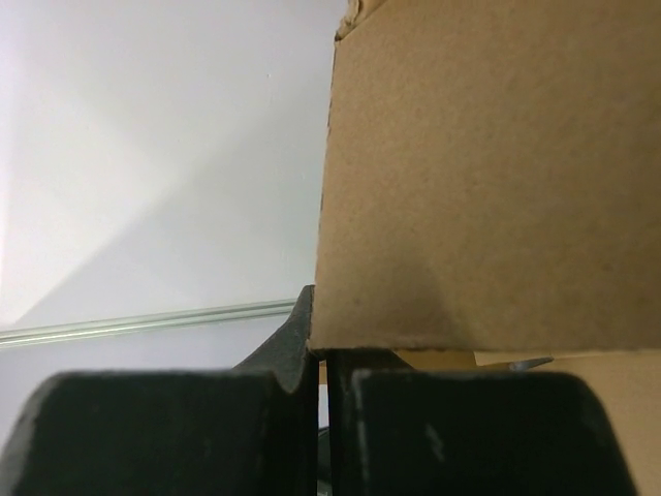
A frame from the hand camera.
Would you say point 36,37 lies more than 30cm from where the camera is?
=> yes
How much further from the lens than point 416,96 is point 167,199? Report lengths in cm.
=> 62cm
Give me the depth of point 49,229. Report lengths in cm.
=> 74cm
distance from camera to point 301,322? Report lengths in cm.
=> 11cm
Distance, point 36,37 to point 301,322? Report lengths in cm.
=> 59cm
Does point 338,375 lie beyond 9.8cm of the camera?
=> no
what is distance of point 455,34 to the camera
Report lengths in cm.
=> 9cm
